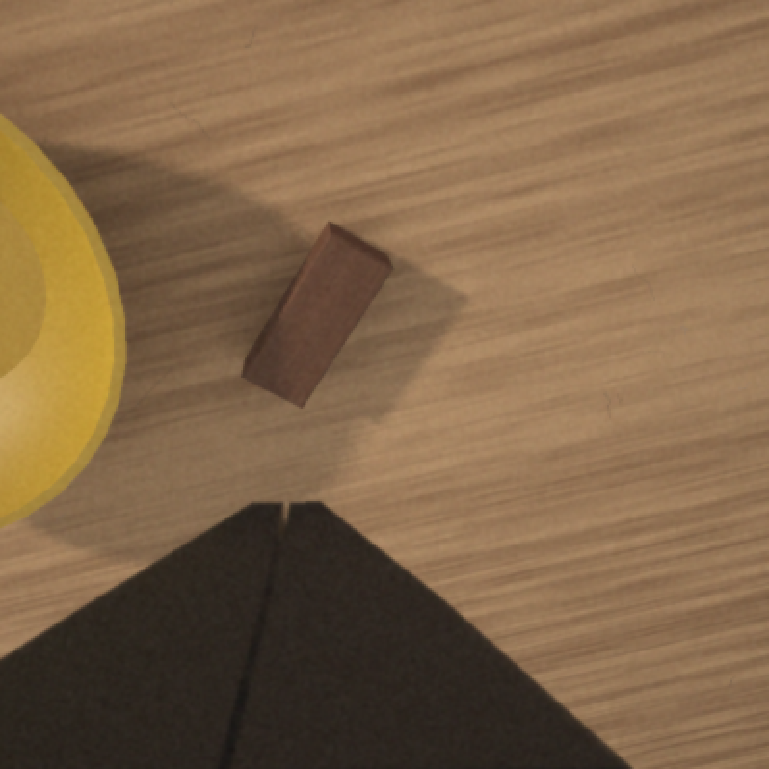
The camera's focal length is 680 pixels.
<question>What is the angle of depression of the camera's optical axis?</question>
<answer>about 63 deg</answer>
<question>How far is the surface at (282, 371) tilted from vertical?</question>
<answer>about 90 deg</answer>
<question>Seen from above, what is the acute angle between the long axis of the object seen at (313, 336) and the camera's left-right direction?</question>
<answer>about 57 deg</answer>
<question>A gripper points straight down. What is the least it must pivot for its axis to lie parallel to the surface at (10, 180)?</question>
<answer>about 51 deg</answer>
